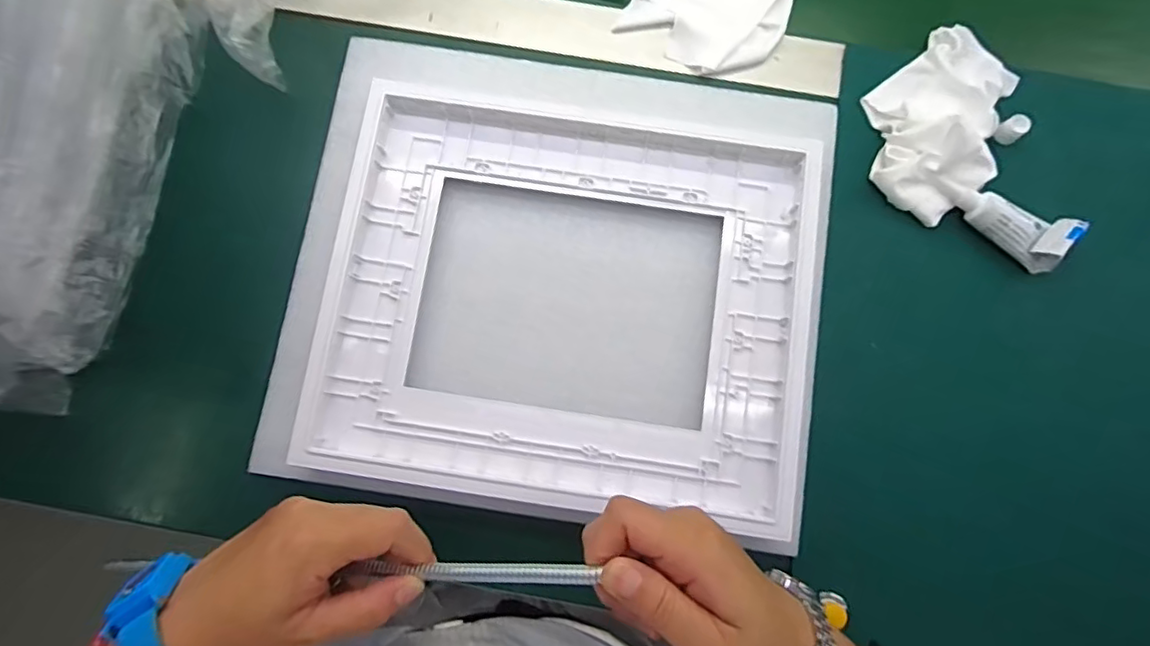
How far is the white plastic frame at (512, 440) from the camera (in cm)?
39.8
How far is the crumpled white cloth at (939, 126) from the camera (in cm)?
43.0
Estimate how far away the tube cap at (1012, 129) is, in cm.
43.6
